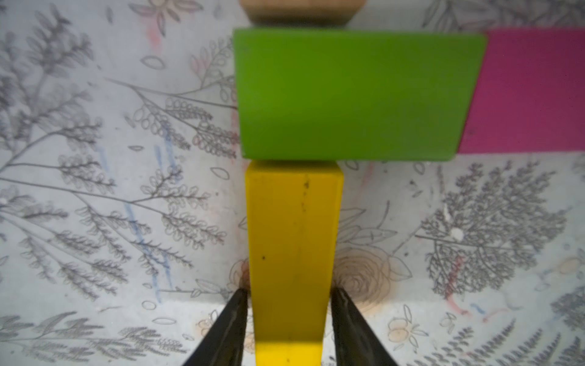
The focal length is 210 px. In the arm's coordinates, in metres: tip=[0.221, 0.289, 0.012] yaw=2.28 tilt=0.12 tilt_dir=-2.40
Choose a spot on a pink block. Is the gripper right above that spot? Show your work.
Pink block: pixel (527, 111)
Where the gripper would land: (291, 300)
Offset right in the image ≈ 0.063 m
Offset up in the image ≈ 0.079 m
Image right, in the arm's axes = (cos(yaw), sin(yaw)) = (cos(2.28), sin(2.28)) = (-0.651, 0.759)
Image up, in the arm's axes = (-sin(yaw), cos(yaw)) = (-0.759, -0.651)
Move = offset right · image right + offset up · image up = 0.063 · (-0.651, 0.759) + 0.079 · (-0.759, -0.651) = (-0.101, -0.004) m
Goal = tip + move = (0.221, 0.289) + (-0.101, -0.004) = (0.120, 0.285) m
Distance to move = √((-0.101)² + (-0.004)²) = 0.101 m
Lined up (within 0.02 m)? 0.101 ≥ 0.02, so no
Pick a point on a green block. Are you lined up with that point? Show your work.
Green block: pixel (342, 94)
Where the gripper would land: (291, 300)
Offset right in the image ≈ 0.014 m
Offset up in the image ≈ 0.082 m
Image right, in the arm's axes = (cos(yaw), sin(yaw)) = (cos(2.28), sin(2.28)) = (-0.651, 0.759)
Image up, in the arm's axes = (-sin(yaw), cos(yaw)) = (-0.759, -0.651)
Move = offset right · image right + offset up · image up = 0.014 · (-0.651, 0.759) + 0.082 · (-0.759, -0.651) = (-0.071, -0.043) m
Goal = tip + move = (0.221, 0.289) + (-0.071, -0.043) = (0.150, 0.246) m
Distance to move = √((-0.071)² + (-0.043)²) = 0.083 m
Lined up (within 0.02 m)? 0.083 ≥ 0.02, so no
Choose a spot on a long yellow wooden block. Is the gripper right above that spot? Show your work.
Long yellow wooden block: pixel (293, 192)
Where the gripper would land: (291, 300)
Offset right in the image ≈ 0.001 m
Offset up in the image ≈ 0.057 m
Image right, in the arm's axes = (cos(yaw), sin(yaw)) = (cos(2.28), sin(2.28)) = (-0.651, 0.759)
Image up, in the arm's axes = (-sin(yaw), cos(yaw)) = (-0.759, -0.651)
Move = offset right · image right + offset up · image up = 0.001 · (-0.651, 0.759) + 0.057 · (-0.759, -0.651) = (-0.044, -0.036) m
Goal = tip + move = (0.221, 0.289) + (-0.044, -0.036) = (0.177, 0.253) m
Distance to move = √((-0.044)² + (-0.036)²) = 0.057 m
Lined up (within 0.02 m)? 0.057 ≥ 0.02, so no
